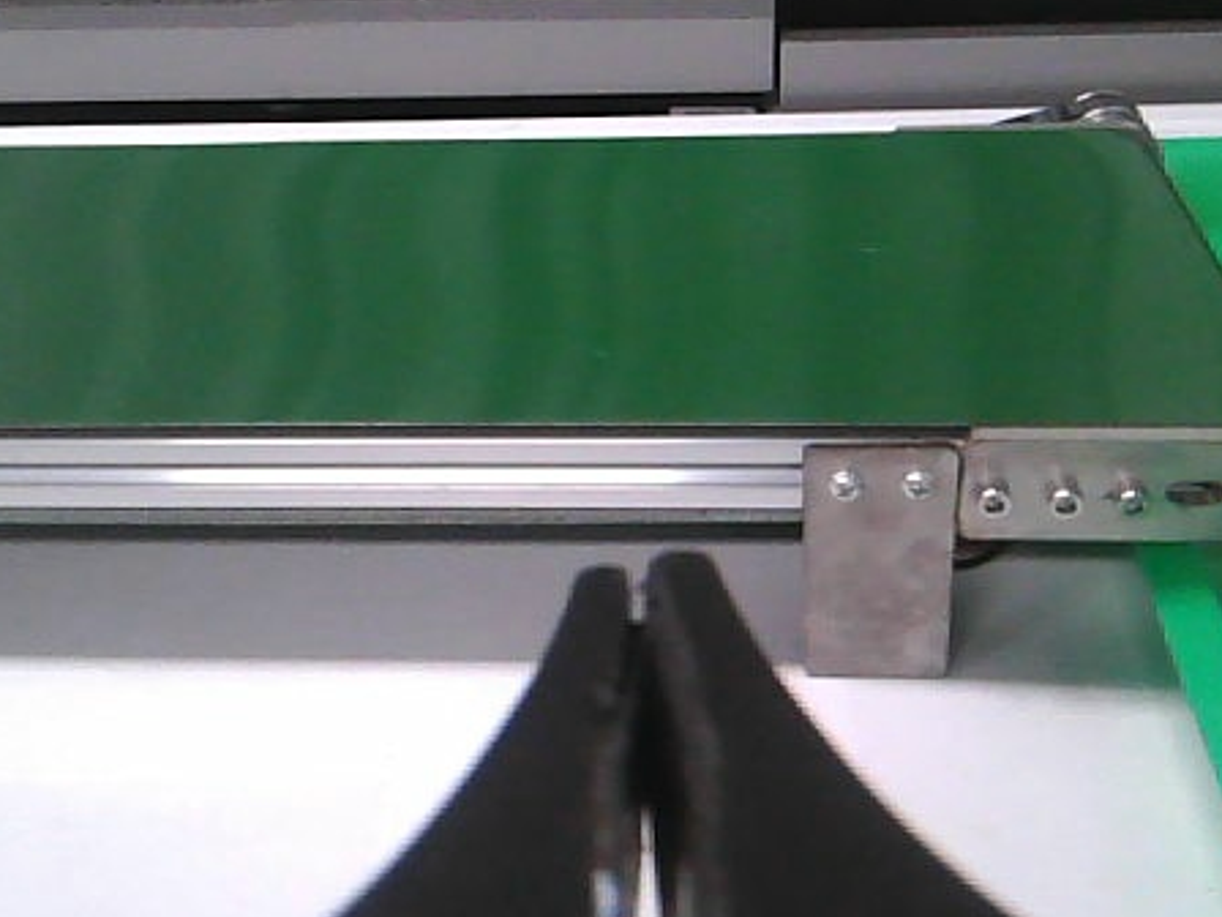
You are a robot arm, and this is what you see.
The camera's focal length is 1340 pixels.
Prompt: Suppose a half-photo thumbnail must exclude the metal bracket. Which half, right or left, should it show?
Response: left

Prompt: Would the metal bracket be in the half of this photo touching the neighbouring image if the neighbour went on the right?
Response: yes

